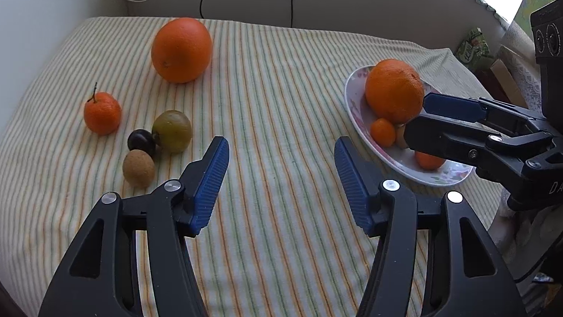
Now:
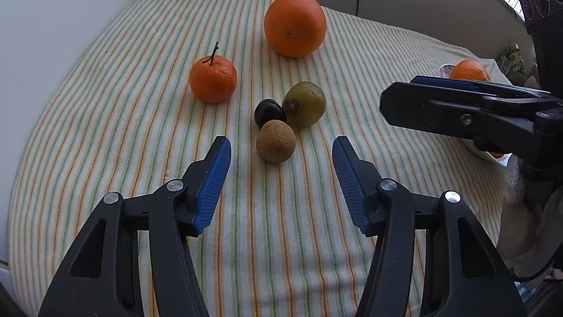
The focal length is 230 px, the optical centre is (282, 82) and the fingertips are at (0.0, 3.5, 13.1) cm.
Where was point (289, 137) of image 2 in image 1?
[142, 166]
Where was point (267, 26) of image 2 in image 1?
[152, 56]
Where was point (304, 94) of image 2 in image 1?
[163, 124]
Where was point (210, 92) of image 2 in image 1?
[98, 126]
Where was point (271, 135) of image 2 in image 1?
[127, 165]
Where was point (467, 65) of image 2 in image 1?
[383, 67]
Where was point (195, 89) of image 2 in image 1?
[87, 124]
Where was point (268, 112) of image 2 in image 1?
[135, 142]
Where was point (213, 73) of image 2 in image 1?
[94, 110]
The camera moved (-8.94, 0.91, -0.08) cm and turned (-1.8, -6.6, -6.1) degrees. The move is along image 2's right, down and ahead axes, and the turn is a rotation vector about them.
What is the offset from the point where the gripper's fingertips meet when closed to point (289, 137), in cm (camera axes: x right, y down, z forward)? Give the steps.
In image 1: (142, 166)
Lens distortion: too large to triangulate
Depth by eye ≈ 13.9 cm
Right of the camera = (x − centre x) × depth ÷ focal length = (289 − 282) × 13.9 ÷ 230 = 0.4 cm
Down from the camera = (y − centre y) × depth ÷ focal length = (137 − 82) × 13.9 ÷ 230 = 3.3 cm
Offset = (right, down, depth) − fingertips = (0.4, 3.3, 13.9) − (0.0, 3.5, 13.1) = (0.4, -0.2, 0.8) cm
Between the fingers? maybe
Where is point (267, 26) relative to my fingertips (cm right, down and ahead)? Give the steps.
In image 1: (152, 56)
Lens distortion: too large to triangulate
Depth by eye ≈ 21.5 cm
Right of the camera = (x − centre x) × depth ÷ focal length = (267 − 282) × 21.5 ÷ 230 = -1.4 cm
Down from the camera = (y − centre y) × depth ÷ focal length = (26 − 82) × 21.5 ÷ 230 = -5.2 cm
Offset = (right, down, depth) − fingertips = (-1.4, -5.2, 21.5) − (0.0, 3.5, 13.1) = (-1.4, -8.7, 8.4) cm
Between the fingers? no
